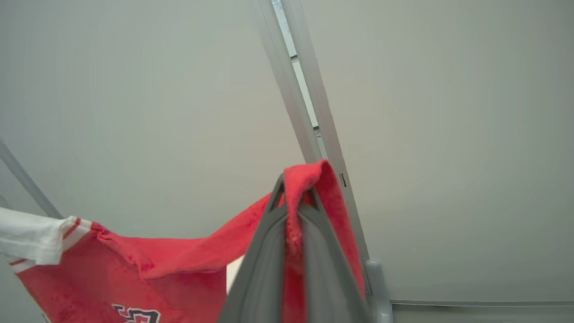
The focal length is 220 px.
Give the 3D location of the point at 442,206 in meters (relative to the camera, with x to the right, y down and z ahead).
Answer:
(0.325, 0.096, 0.457)

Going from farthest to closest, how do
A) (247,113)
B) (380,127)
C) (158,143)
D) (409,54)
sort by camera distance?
(158,143)
(247,113)
(380,127)
(409,54)

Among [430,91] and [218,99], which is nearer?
[430,91]

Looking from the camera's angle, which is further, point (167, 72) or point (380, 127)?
point (167, 72)

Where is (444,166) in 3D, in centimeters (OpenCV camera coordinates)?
(30.4, 1.2, 42.2)

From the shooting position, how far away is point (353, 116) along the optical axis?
16.85 inches

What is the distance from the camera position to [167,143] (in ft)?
1.835

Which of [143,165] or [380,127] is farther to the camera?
[143,165]

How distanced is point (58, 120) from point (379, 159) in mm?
874

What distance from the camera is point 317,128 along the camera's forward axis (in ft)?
1.502

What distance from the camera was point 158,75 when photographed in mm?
486

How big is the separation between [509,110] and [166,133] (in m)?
0.701

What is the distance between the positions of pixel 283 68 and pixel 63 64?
566 mm

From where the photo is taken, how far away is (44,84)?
0.565 metres

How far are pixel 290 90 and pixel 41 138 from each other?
32.39 inches

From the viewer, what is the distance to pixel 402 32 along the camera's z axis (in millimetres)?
352

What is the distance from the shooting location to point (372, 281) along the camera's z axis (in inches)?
23.01

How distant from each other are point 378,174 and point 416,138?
10.0 centimetres

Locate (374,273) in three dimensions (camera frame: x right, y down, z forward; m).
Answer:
(0.230, 0.296, 0.573)

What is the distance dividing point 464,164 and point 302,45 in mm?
377

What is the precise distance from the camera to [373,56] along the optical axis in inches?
14.85

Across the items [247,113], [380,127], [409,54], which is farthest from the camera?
[247,113]

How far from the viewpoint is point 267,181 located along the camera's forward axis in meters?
0.536
